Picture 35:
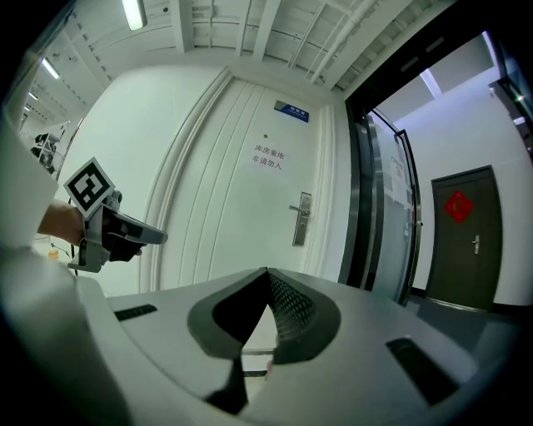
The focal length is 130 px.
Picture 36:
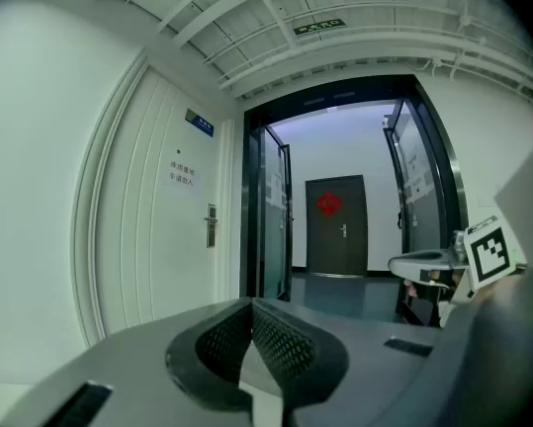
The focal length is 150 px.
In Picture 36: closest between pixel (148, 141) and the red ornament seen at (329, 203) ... pixel (148, 141)
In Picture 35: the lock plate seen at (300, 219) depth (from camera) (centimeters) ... 75.8
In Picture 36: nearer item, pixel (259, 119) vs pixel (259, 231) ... pixel (259, 231)
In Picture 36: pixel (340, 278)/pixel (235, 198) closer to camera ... pixel (235, 198)
